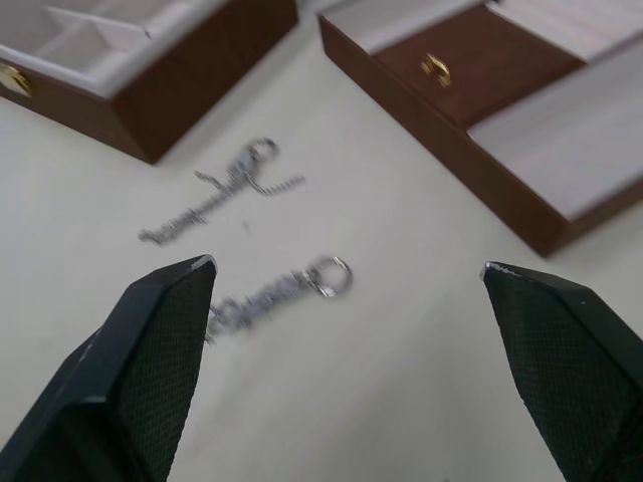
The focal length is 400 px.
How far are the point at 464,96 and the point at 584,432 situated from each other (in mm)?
164

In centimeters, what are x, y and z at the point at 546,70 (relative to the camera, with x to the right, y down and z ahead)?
(11.2, -8.5, 19.2)

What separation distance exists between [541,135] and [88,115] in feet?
0.86

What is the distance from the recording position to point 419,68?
209 millimetres

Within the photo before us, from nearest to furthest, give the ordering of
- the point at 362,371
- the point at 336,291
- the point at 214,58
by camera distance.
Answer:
the point at 362,371, the point at 336,291, the point at 214,58

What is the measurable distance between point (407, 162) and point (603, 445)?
16.9 cm

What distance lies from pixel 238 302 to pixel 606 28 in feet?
0.79

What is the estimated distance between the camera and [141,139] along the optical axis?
239mm

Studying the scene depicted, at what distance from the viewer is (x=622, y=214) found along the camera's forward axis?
0.17 metres

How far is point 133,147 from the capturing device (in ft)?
0.80

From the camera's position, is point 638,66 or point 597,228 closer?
point 597,228

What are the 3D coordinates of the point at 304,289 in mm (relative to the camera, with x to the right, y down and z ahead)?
(-7, 22, 179)

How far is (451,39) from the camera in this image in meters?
0.22

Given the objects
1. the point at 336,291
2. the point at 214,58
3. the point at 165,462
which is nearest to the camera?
the point at 165,462

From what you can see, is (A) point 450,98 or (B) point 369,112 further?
(B) point 369,112

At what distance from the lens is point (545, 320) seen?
0.08m

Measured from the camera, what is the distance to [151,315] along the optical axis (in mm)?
65

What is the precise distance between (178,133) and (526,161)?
0.21 meters

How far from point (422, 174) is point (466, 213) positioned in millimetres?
33

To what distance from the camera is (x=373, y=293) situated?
0.566 feet

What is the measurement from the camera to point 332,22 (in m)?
0.25

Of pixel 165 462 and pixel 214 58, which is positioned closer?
pixel 165 462

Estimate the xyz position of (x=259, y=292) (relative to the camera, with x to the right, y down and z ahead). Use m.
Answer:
(-0.029, 0.024, 0.183)
